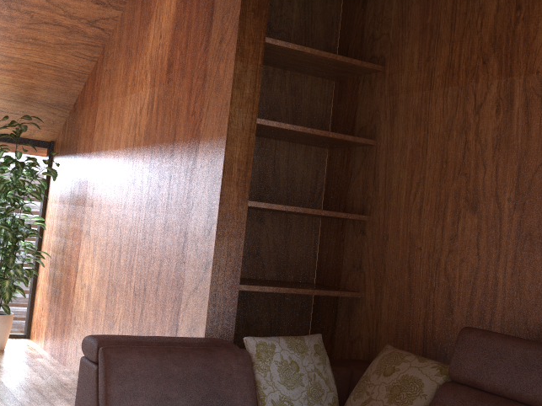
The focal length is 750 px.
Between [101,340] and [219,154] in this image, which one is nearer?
[101,340]

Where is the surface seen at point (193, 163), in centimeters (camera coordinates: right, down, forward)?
(-37, -19, 358)

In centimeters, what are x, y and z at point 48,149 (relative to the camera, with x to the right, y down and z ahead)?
(-178, -43, 588)

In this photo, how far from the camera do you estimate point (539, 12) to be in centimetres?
296

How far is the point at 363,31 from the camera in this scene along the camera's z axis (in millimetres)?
3933

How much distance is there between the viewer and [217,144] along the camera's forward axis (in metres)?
3.38

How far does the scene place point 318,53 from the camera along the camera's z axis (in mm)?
3551

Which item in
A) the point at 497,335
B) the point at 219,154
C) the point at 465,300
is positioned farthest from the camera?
the point at 219,154

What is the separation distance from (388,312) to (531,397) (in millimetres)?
1076

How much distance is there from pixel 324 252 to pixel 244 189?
33.5 inches

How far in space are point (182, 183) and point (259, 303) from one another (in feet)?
2.50

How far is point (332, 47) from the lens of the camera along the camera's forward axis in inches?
162

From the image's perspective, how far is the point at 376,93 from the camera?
12.4ft

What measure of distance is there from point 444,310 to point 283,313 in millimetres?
1005

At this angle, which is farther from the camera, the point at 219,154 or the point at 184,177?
the point at 184,177

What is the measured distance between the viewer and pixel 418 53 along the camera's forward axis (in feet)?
11.6

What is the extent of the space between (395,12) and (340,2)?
492 millimetres

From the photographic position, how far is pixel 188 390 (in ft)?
9.17

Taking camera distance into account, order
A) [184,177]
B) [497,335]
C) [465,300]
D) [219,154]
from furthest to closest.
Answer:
[184,177]
[219,154]
[465,300]
[497,335]

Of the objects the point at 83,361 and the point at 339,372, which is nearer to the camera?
the point at 83,361

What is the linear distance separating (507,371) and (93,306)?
2741 millimetres

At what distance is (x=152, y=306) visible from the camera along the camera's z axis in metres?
3.80

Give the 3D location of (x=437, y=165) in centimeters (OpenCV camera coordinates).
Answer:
(74, -17, 336)
